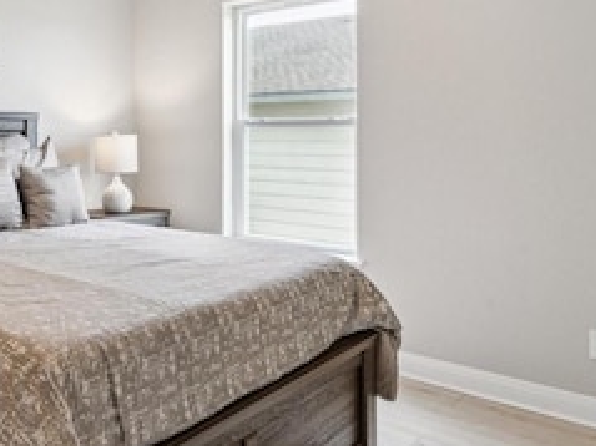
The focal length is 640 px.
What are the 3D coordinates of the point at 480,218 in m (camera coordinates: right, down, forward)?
(0.80, -0.06, 3.34)

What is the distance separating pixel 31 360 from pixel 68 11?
3120 mm

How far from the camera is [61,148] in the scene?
3905 millimetres

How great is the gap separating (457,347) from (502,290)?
369mm

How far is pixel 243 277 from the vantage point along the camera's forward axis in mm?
2131

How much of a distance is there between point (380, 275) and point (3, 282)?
219cm

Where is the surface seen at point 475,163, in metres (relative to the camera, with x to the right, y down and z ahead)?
(0.79, -0.32, 3.32)

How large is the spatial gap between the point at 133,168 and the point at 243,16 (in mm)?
1223

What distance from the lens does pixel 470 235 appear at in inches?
133

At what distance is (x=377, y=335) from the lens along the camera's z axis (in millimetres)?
2634

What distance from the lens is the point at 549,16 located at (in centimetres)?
305

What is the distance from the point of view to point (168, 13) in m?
4.18

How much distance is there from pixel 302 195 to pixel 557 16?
5.28ft

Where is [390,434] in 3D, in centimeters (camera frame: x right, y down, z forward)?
(32, 84, 294)

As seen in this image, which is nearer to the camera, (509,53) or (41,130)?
(509,53)

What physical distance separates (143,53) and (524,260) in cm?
270

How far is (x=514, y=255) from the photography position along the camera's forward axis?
3286mm

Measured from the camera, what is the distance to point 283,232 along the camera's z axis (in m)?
4.07

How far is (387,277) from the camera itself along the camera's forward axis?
3627 mm
